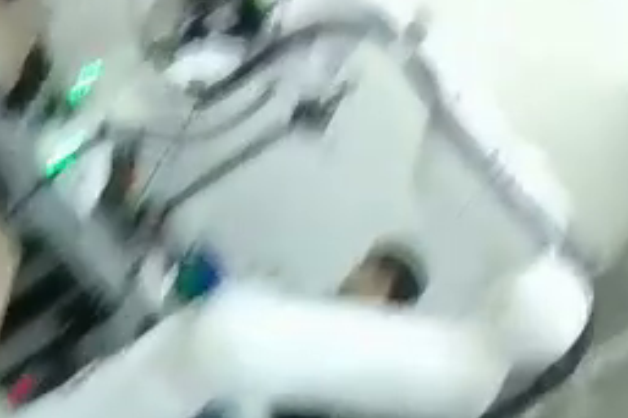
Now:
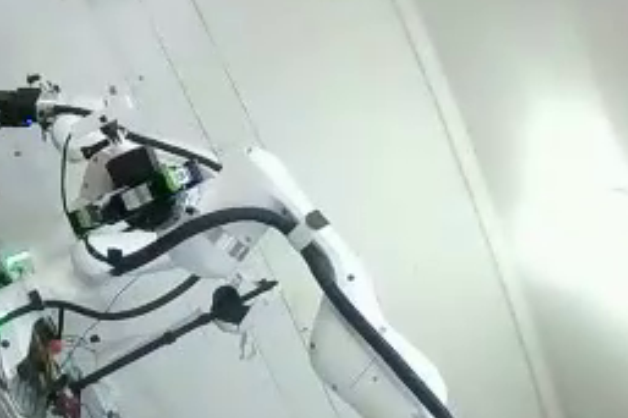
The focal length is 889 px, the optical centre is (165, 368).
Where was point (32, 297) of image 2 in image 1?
[103, 127]
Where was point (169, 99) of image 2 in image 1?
out of view
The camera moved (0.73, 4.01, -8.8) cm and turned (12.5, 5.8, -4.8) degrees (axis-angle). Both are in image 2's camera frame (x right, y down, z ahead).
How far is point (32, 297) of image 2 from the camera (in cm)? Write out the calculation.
Match in image 1: (103, 127)
Lens distortion: too large to triangulate
Depth: about 213.0 cm
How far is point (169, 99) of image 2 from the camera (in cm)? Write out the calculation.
Match in image 1: out of view, so can't triangulate
Depth: about 353.7 cm
